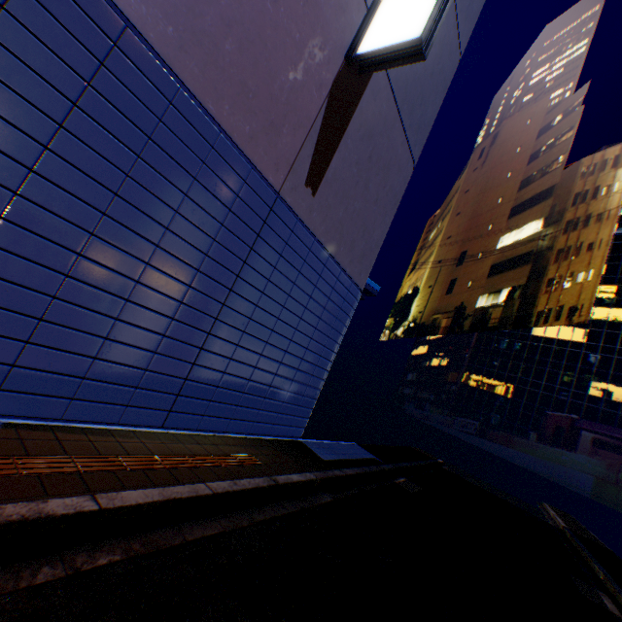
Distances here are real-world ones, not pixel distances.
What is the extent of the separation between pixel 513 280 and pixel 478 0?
2023cm

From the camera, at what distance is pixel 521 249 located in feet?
86.8

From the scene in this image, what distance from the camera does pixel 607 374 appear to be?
262 ft

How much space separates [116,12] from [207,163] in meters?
1.71

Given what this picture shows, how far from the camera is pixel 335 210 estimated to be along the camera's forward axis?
727cm

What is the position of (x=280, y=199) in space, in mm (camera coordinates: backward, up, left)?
(-5848, 2092, 576)

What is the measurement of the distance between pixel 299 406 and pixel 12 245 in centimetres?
646

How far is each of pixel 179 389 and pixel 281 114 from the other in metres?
4.98

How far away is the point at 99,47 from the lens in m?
3.30

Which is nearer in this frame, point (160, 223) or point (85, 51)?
point (85, 51)

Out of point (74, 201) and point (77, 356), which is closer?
point (74, 201)

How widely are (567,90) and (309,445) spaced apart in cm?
4205

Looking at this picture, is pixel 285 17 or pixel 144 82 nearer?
pixel 144 82

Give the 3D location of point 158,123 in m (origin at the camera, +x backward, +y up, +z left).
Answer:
(-3.92, 2.36, 1.92)

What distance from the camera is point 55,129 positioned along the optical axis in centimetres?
320

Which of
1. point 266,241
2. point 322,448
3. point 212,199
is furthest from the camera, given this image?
point 322,448

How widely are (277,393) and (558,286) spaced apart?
73.7ft

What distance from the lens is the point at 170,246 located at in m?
4.42

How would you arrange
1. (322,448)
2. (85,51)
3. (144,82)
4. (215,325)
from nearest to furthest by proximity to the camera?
(85,51) < (144,82) < (215,325) < (322,448)

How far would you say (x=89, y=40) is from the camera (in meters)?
3.23

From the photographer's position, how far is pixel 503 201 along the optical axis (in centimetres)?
3281

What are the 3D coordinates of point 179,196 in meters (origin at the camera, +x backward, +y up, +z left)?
(-4.34, 1.59, 1.84)

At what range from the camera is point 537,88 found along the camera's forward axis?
3684 centimetres
